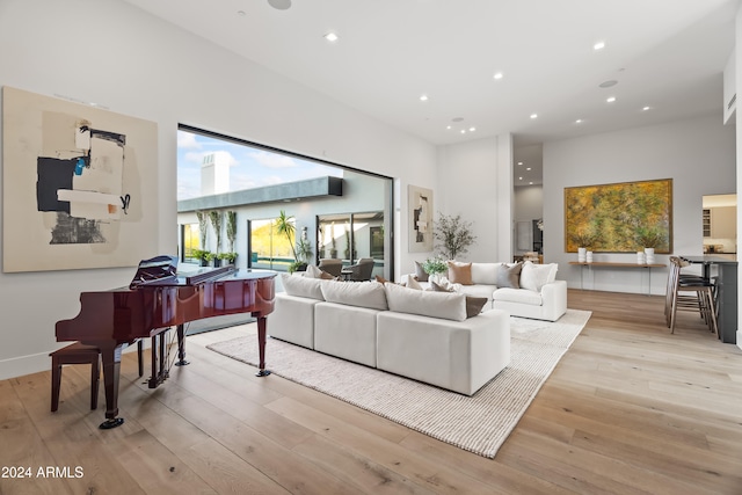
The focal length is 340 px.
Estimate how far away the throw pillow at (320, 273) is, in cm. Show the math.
Edges: (304, 271), (336, 277)
Real size ≈ 40.8 cm
Size in the image = sqrt((336 - 304)^2 + (277 - 271)^2) = 33 px
Distance = focal length * real size / size in the image = 340 * 40.8 / 33 = 420.4 cm
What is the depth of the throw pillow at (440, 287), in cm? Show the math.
Edges: (430, 283), (454, 291)
Real size ≈ 25.6 cm
Size in the image = sqrt((454 - 430)^2 + (291 - 283)^2) = 25 px
Distance = focal length * real size / size in the image = 340 * 25.6 / 25 = 348.2 cm
